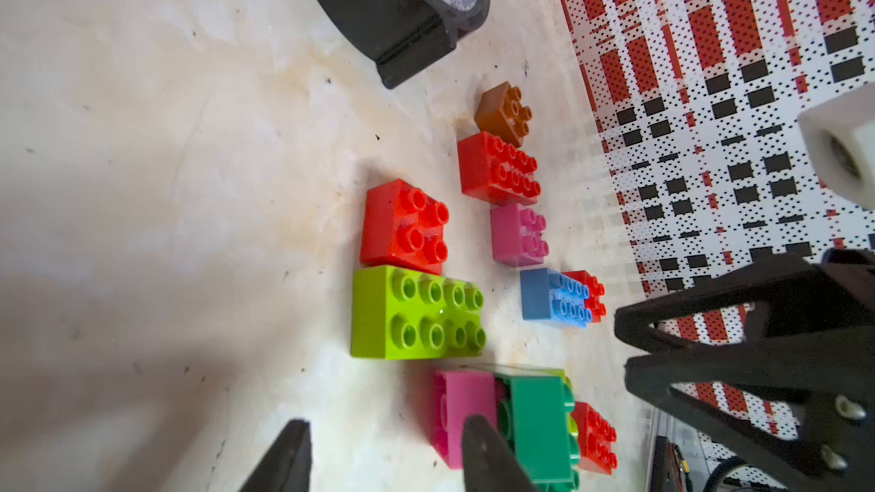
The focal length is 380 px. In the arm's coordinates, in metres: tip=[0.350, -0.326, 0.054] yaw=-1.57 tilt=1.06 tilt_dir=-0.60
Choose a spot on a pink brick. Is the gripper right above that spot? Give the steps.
Pink brick: at (518, 225)
Where the gripper would land: (294, 421)
Gap right in the picture: about 0.135 m
Gap up in the picture: about 0.092 m
Picture right, in the arm's axes = (cos(yaw), sin(yaw)) = (cos(-1.57), sin(-1.57)) = (0.001, -1.000)
Picture up, in the arm's axes = (-sin(yaw), cos(yaw)) = (1.000, 0.001)
Move = gap right * picture right + gap up * picture up = 0.135 * (0.001, -1.000) + 0.092 * (1.000, 0.001) = (0.092, -0.135) m
Goal = tip + move = (0.350, -0.326) + (0.092, -0.135) = (0.442, -0.461) m
Distance to move = sqrt(0.092^2 + (-0.135)^2) = 0.163 m
Lined up (within 0.02 m)? 0.163 >= 0.02, so no
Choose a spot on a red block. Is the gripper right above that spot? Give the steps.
Red block: at (406, 218)
Where the gripper would land: (294, 421)
Gap right in the picture: about 0.033 m
Gap up in the picture: about 0.070 m
Picture right, in the arm's axes = (cos(yaw), sin(yaw)) = (cos(-1.57), sin(-1.57)) = (0.001, -1.000)
Picture up, in the arm's axes = (-sin(yaw), cos(yaw)) = (1.000, 0.001)
Move = gap right * picture right + gap up * picture up = 0.033 * (0.001, -1.000) + 0.070 * (1.000, 0.001) = (0.070, -0.033) m
Goal = tip + move = (0.350, -0.326) + (0.070, -0.033) = (0.420, -0.359) m
Distance to move = sqrt(0.070^2 + (-0.033)^2) = 0.077 m
Lined up (within 0.02 m)? 0.077 >= 0.02, so no
